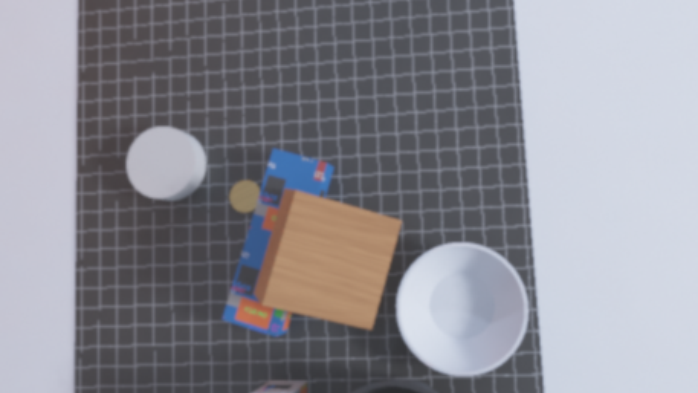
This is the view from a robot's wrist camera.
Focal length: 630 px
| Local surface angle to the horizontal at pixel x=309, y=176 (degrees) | 0 |
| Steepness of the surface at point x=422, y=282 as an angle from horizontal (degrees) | 47 |
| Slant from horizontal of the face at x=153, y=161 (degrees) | 0 |
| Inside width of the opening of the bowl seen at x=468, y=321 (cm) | 8.1 |
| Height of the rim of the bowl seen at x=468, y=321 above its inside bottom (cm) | 2.2 |
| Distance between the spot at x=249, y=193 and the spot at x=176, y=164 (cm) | 5.6 |
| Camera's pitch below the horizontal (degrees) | 78 |
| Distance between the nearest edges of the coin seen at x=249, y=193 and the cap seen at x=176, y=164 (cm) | 2.5 |
